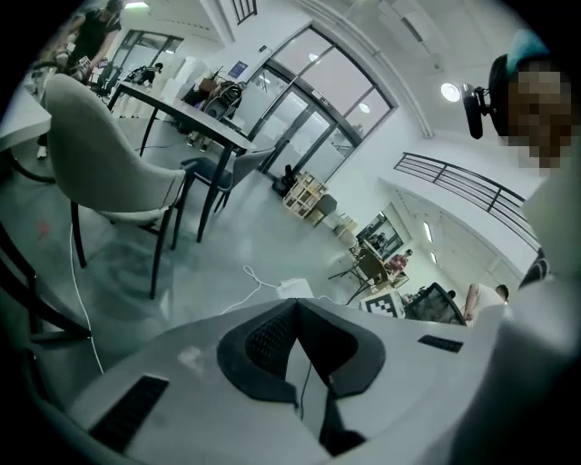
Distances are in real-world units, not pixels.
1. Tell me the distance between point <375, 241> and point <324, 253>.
4.01 m
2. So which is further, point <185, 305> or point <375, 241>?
point <375, 241>
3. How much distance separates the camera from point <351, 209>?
4.38 m
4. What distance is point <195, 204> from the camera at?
1.12 m
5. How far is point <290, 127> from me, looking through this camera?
3.15 m
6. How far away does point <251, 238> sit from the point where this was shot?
1.36 m
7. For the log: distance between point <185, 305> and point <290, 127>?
4.11 m
